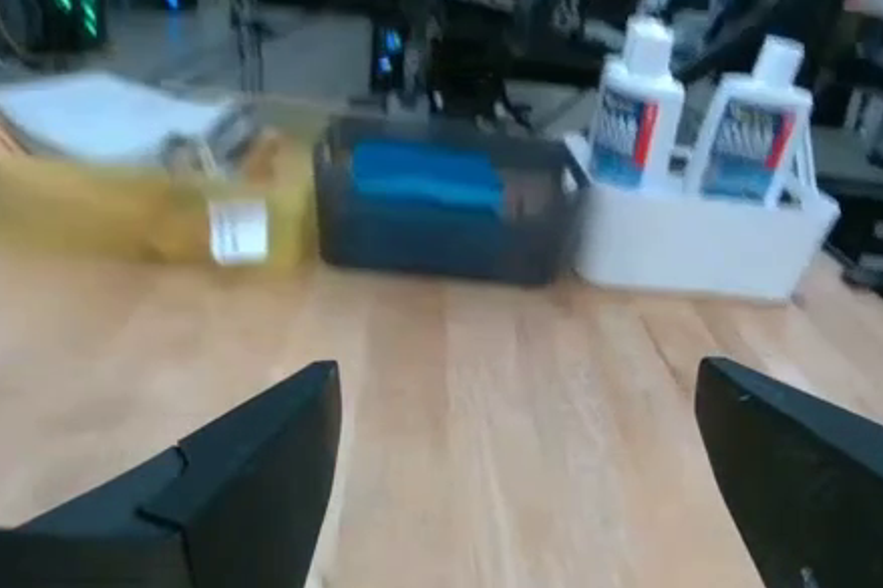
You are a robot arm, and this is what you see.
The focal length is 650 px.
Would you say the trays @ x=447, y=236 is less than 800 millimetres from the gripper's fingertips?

Yes.

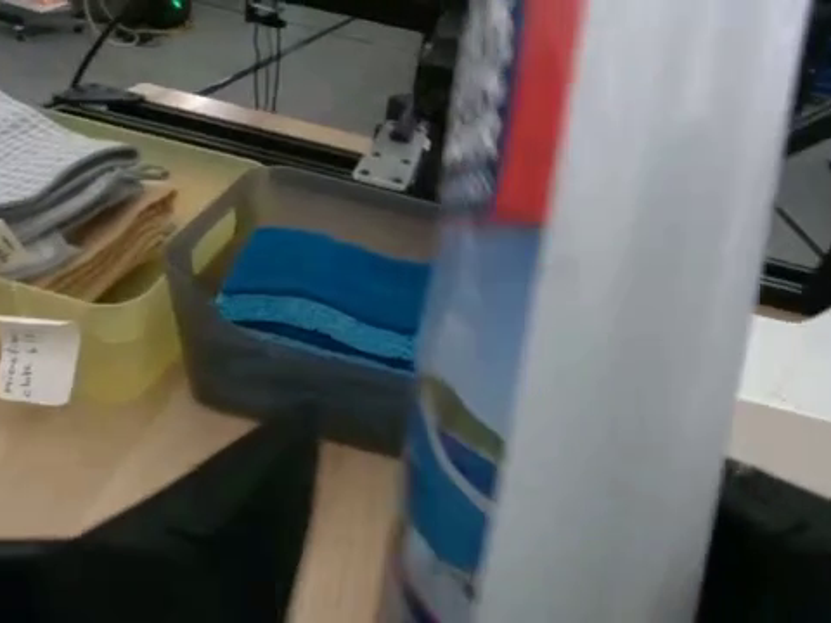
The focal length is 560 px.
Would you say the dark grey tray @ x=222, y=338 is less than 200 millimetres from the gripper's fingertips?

Yes.

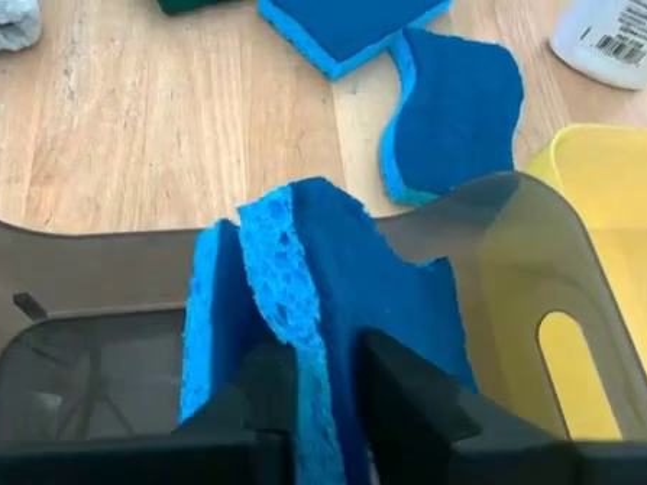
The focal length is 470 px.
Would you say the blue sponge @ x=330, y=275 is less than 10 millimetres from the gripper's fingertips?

No.

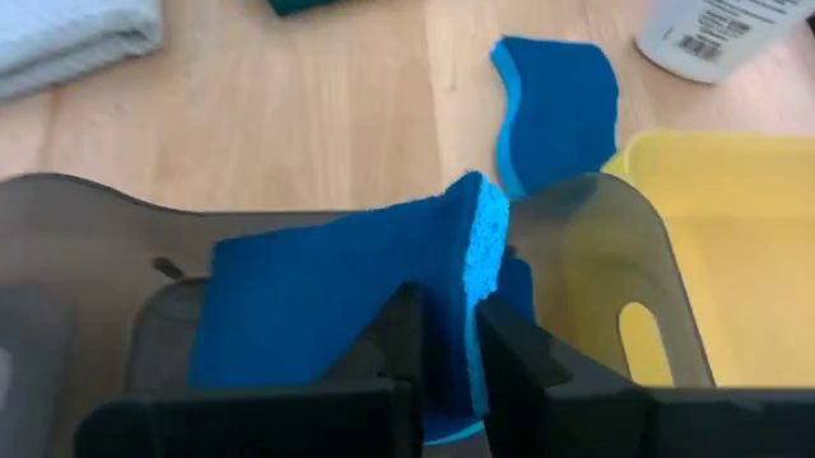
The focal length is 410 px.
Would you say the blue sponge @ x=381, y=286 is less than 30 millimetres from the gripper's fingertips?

Yes.

